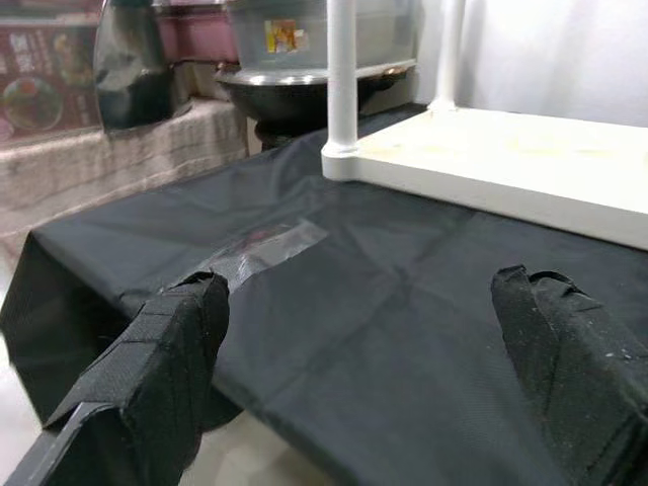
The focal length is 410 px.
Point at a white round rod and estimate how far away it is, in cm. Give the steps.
Location: (342, 85)
Endpoints: (328, 78), (355, 78)
Size in the image = 355 − 328 = 27 px
True size ≈ 3.2 cm
Depth = focal length × true size / size in the image = 410 × 3.2 / 27 = 48.6 cm
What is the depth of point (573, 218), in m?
0.408
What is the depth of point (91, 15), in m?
0.730
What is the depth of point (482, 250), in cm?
38.2
